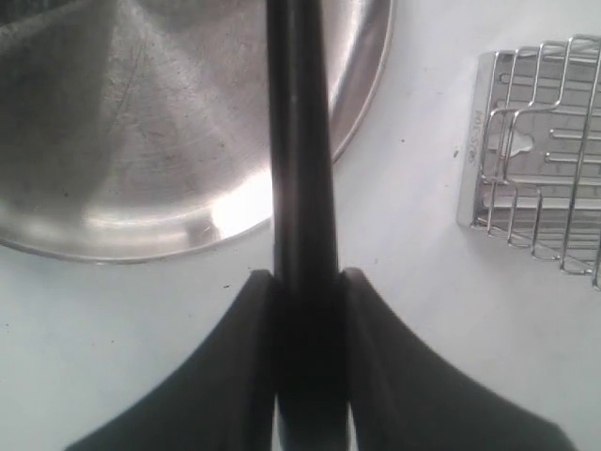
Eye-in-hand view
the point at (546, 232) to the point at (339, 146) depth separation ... 4.0cm
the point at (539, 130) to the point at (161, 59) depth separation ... 6.2cm
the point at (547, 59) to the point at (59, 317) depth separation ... 4.2cm
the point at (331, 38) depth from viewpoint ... 24.3cm
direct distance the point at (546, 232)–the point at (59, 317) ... 28.8cm
